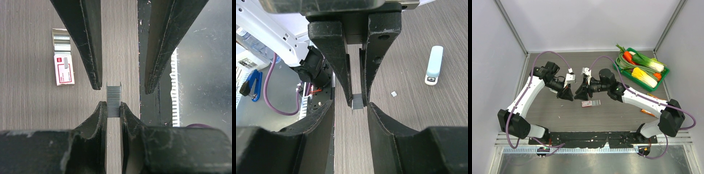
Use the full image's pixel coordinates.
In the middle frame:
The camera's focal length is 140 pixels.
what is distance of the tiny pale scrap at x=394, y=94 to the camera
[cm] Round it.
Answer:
39 cm.
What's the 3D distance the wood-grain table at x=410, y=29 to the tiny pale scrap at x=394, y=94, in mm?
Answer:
246 mm.
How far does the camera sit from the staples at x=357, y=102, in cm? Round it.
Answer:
17 cm.
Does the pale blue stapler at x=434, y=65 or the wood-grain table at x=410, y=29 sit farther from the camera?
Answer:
The wood-grain table.
